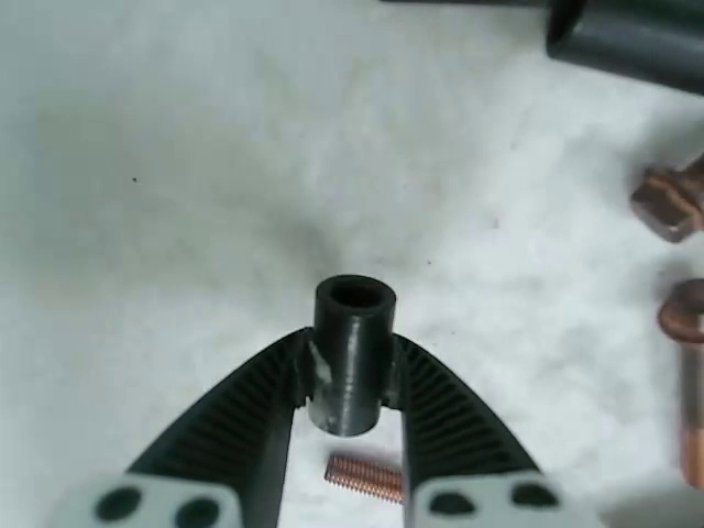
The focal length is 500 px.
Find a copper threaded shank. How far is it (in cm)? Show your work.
Pixel: (363, 474)
Endpoints: (362, 492), (372, 459)
Span in the image = sqrt((372 - 362)**2 + (492 - 459)**2) = 34 px
Real span ~ 1.0 cm
Distance from the camera = focal length * real span / span in the image = 500 * 1.0 / 34 = 14.7 cm
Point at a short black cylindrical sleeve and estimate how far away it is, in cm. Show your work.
Pixel: (352, 319)
Endpoints: (342, 436), (358, 276)
Span in the image = sqrt((358 - 342)**2 + (436 - 276)**2) = 161 px
Real span ~ 3.6 cm
Distance from the camera = focal length * real span / span in the image = 500 * 3.6 / 161 = 11.2 cm
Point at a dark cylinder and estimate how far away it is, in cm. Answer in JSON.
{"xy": [627, 39], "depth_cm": 8.4}
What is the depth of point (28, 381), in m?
0.150
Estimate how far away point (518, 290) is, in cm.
12.5
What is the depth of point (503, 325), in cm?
13.0
